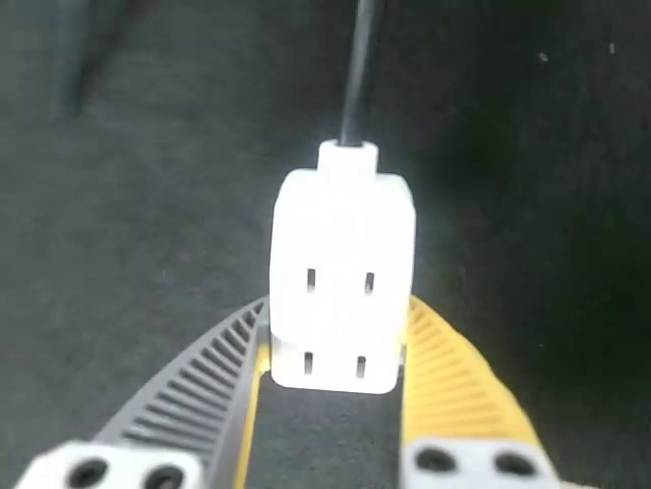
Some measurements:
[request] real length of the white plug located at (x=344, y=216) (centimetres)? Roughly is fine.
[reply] Approx. 6 centimeters.
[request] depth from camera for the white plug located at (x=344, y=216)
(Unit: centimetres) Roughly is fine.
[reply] Approx. 11 centimeters.
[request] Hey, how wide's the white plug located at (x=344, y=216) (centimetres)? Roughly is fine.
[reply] Approx. 3 centimeters.
